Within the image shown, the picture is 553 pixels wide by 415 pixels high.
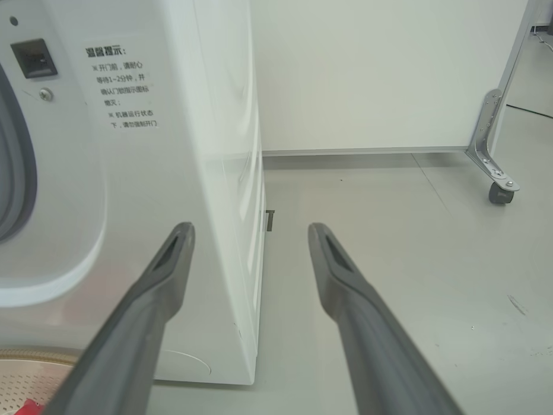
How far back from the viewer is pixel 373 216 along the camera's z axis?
2.420ft

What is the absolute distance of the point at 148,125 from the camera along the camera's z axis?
15.8cm

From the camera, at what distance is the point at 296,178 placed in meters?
0.882

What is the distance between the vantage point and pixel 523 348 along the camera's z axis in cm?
48.2

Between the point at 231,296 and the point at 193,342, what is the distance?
4.17 inches

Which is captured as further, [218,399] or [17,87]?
[218,399]

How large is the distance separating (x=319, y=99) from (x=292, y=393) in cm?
64.7

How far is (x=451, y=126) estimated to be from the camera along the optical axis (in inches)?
31.99

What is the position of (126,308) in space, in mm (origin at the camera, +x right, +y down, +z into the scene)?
(-36, 24, 65)

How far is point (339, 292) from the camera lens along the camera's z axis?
0.081 m

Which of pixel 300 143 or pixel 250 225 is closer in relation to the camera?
pixel 250 225

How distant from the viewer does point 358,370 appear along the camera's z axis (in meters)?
0.069

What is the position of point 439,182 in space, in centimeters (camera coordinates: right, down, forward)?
(44.0, -6.8, 84.6)

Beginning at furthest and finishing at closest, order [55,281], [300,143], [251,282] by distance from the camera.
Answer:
[300,143]
[251,282]
[55,281]

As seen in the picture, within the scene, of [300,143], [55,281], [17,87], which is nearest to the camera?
[17,87]

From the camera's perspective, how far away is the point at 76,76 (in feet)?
0.458

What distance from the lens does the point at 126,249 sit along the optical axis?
0.734 feet

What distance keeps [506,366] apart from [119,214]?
1.873 ft

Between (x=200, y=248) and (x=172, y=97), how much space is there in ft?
0.383

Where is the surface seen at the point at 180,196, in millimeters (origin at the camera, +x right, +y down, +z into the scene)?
(-65, -7, 191)

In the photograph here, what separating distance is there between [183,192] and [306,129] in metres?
0.677

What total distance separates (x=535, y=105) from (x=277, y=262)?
1314 millimetres

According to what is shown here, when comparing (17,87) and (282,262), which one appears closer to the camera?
(17,87)
